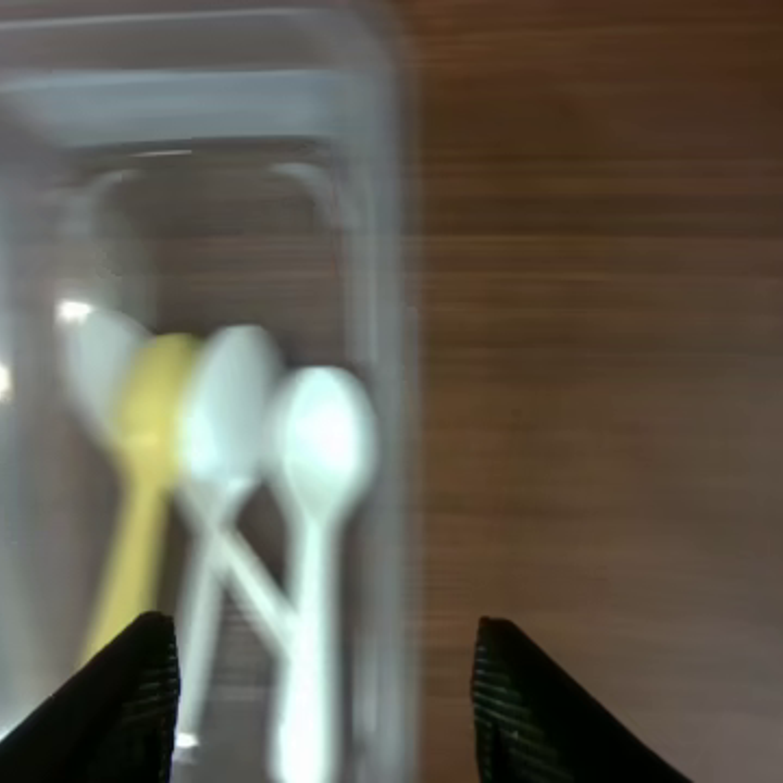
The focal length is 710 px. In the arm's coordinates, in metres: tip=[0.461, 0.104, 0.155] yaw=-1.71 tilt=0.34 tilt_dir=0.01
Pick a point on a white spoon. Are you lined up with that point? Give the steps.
White spoon: pixel (322, 414)
Spot straight below the gripper: (349, 446)
Offset right in the picture ≈ -0.010 m
Offset up in the picture ≈ 0.011 m
Picture right, in the arm's axes = (cos(yaw), sin(yaw)) = (cos(-1.71), sin(-1.71)) = (-0.139, -0.990)
Picture up, in the arm's axes = (-sin(yaw), cos(yaw)) = (0.990, -0.139)
Move = offset right × picture right + offset up × picture up = -0.010 × (-0.139, -0.990) + 0.011 × (0.990, -0.139) = (0.012, 0.008) m
New position = tip + move = (0.461, 0.104) + (0.012, 0.008) = (0.473, 0.112) m
Distance to move = √(0.012² + 0.008²) = 0.014 m
Lined up (within 0.02 m)? 0.014 < 0.02, so yes
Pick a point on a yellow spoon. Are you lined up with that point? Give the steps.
Yellow spoon: pixel (144, 444)
Spot straight below the gripper: (349, 446)
Offset right in the picture ≈ -0.075 m
Offset up in the picture ≈ -0.001 m
Picture right, in the arm's axes = (cos(yaw), sin(yaw)) = (cos(-1.71), sin(-1.71)) = (-0.139, -0.990)
Picture up, in the arm's axes = (-sin(yaw), cos(yaw)) = (0.990, -0.139)
Move = offset right × picture right + offset up × picture up = -0.075 × (-0.139, -0.990) + (-0.001) × (0.990, -0.139) = (0.009, 0.074) m
New position = tip + move = (0.461, 0.104) + (0.009, 0.074) = (0.470, 0.178) m
Distance to move = √(0.009² + 0.074²) = 0.075 m
Lined up (within 0.02 m)? 0.075 ≥ 0.02, so no
